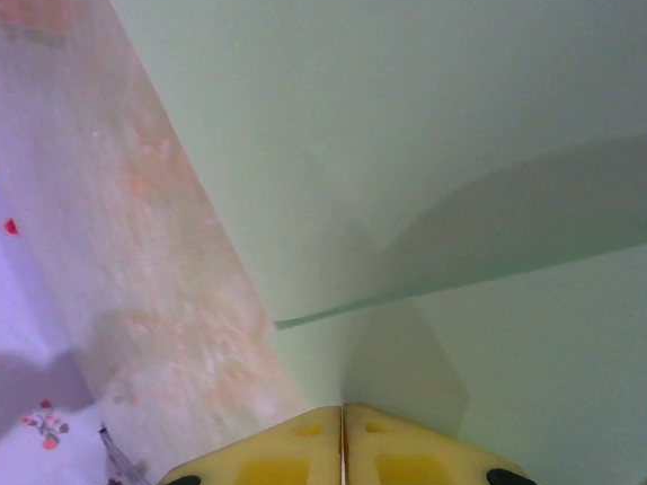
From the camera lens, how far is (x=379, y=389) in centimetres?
9.7

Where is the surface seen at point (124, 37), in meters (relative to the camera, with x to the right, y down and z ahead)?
(-0.061, -0.063, 0.137)

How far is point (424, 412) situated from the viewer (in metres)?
0.09

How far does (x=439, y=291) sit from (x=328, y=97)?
0.131 feet

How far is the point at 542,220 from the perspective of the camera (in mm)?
57

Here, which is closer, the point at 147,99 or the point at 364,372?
the point at 364,372

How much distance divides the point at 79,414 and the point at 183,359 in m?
0.56

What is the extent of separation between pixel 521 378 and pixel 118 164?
0.555 feet

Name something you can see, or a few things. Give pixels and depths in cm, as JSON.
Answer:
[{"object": "paper", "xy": [478, 152], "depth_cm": 6.1}]

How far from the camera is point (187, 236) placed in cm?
15.2

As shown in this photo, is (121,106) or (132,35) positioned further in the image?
(121,106)

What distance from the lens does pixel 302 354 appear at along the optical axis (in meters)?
0.12

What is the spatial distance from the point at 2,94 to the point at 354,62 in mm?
341

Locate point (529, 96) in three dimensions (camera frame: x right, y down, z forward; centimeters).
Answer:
(2.5, -1.8, 5.4)

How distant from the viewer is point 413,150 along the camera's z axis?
0.07 metres

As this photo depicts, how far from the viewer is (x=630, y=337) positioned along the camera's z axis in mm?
54

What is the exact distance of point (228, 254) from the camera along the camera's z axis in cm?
13.3

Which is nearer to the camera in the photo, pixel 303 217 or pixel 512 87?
pixel 512 87
